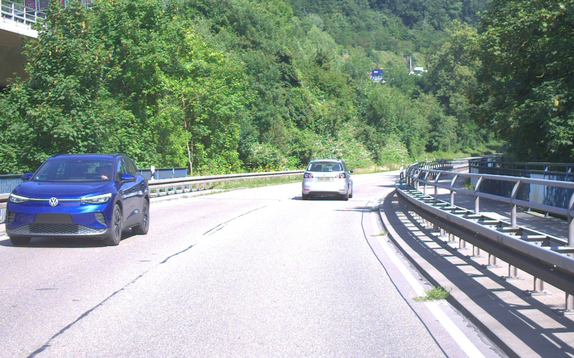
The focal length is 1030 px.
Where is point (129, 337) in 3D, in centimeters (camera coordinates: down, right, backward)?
(133, -133, -871)

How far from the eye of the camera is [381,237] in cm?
1940

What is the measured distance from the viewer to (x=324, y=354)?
8024 millimetres

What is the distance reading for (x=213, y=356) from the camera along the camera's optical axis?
785 cm

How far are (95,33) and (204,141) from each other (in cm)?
2054

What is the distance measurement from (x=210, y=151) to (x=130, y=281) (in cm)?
4529

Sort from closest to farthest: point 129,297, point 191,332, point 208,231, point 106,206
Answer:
point 191,332 → point 129,297 → point 106,206 → point 208,231

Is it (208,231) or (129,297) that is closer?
(129,297)

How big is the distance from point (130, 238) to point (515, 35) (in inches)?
446

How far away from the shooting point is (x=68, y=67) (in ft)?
119

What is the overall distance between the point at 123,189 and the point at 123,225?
2.08 ft

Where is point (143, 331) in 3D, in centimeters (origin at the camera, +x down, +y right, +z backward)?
(130, -123, -887)

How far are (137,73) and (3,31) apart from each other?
20.9 m

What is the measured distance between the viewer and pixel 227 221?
78.1 ft

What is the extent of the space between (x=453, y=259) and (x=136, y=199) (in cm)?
676

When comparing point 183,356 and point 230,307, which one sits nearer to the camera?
point 183,356

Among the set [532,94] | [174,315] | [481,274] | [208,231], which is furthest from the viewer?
[532,94]

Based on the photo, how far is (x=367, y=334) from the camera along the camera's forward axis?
8.95 meters

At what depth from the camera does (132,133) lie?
4318 centimetres

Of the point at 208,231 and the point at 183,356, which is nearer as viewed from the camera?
the point at 183,356

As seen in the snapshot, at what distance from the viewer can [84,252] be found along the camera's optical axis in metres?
15.9

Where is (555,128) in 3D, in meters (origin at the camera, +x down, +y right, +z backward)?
(-1.19, 6.30, -24.25)

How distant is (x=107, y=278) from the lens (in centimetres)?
1267
